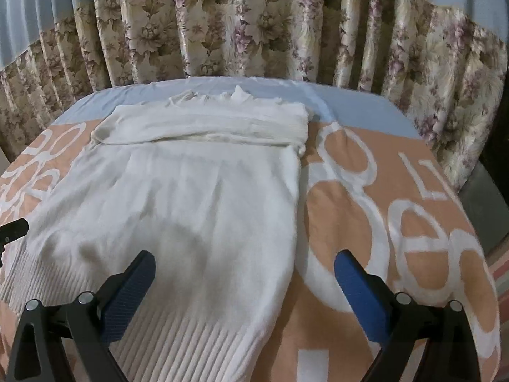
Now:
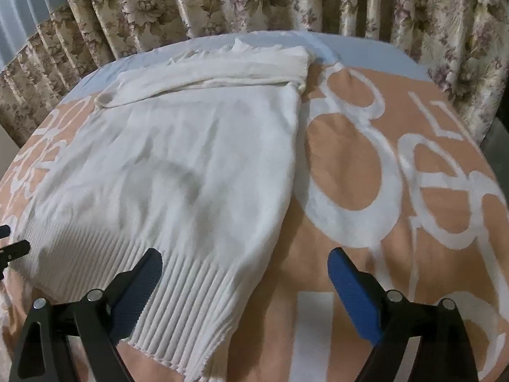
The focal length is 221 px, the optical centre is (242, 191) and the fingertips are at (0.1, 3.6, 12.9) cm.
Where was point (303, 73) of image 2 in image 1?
[304, 135]
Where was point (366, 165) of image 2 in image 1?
[359, 236]
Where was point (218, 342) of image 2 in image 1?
out of view
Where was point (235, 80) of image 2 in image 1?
[238, 136]
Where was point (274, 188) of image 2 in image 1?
[278, 262]
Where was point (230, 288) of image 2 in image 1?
[241, 351]
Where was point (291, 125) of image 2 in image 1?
[293, 195]
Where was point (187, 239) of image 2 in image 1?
[198, 306]
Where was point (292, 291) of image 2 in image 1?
[293, 350]
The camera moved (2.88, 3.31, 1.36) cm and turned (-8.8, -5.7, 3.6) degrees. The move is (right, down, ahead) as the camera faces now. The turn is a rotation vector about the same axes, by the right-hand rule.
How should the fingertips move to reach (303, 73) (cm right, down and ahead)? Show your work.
In image 1: (304, 135)
Lens distortion: too large to triangulate
Depth by eye ~ 27.6 cm
Right of the camera ~ 8.8 cm
Down from the camera ~ -16.9 cm
From the fingertips = (right, down, depth) - fingertips = (8.8, -16.9, 27.6) - (0.1, 3.6, 12.9) = (8.7, -20.5, 14.7) cm
If I closed now, would that point be between the fingertips? no
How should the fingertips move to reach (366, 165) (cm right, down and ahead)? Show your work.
In image 1: (359, 236)
Lens distortion: too large to triangulate
Depth by eye ~ 19.1 cm
Right of the camera ~ 12.1 cm
Down from the camera ~ -2.5 cm
From the fingertips = (right, down, depth) - fingertips = (12.1, -2.5, 19.1) - (0.1, 3.6, 12.9) = (12.0, -6.1, 6.2) cm
If I closed now, would that point be between the fingertips? no
